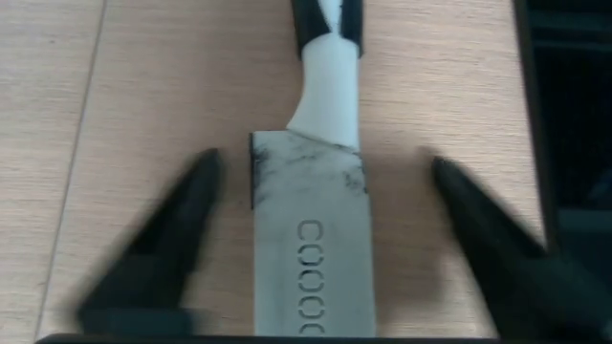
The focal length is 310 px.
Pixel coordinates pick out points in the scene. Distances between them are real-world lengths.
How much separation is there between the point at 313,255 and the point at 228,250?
47mm

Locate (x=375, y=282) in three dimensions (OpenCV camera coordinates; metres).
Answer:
(0.033, 0.052, 0.147)

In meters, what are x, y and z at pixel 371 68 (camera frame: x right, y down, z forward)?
(0.036, -0.056, 0.169)

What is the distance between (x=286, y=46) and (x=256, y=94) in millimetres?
31

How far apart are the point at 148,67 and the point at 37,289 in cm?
11.7

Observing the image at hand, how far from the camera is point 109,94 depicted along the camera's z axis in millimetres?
163

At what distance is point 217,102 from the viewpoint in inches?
6.44

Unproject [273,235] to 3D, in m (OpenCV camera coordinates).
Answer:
(-0.013, 0.026, 0.127)

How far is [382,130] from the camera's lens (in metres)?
0.163

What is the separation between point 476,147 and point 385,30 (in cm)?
8.0

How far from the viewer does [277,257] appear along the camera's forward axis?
0.411 feet

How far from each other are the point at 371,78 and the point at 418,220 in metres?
0.078

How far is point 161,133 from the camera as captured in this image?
0.525ft

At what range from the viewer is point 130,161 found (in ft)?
0.510

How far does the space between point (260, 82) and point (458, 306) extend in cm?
14.7

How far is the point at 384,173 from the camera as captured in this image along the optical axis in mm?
157

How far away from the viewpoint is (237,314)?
0.463 ft

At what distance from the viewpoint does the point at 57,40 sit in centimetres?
16.7
